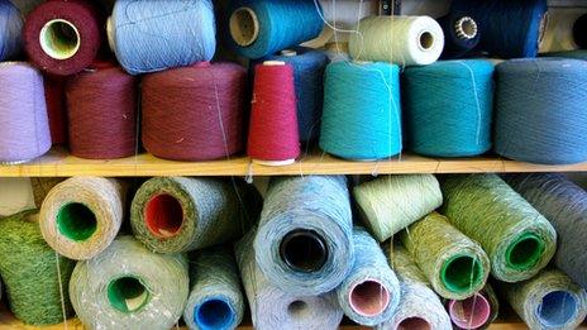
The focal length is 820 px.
**Question:** Tell me how wide the green plastic cone interior located at (525, 252) is.
[1] 1.4 inches
[2] 2.4 inches
[3] 3.9 inches
**Answer:** 2

**Question:** Depth reading at the maroon yarn cone located at (195, 111)?
[1] 97.0 inches
[2] 45.1 inches
[3] 449.5 inches
[4] 208.8 inches
**Answer:** 2

**Question:** Estimate the maroon yarn cone located at (195, 111)'s real width, not how big it looks in the image.
[1] 6.1 inches
[2] 13.0 inches
**Answer:** 1

**Question:** I'd like the distance from the camera to the green plastic cone interior located at (525, 252).
[1] 27.6 inches
[2] 47.5 inches
**Answer:** 2

**Question:** Please report the distance between the lens and the olive green yarn cone located at (500, 224).
[1] 45.8 inches
[2] 74.3 inches
[3] 28.2 inches
**Answer:** 1

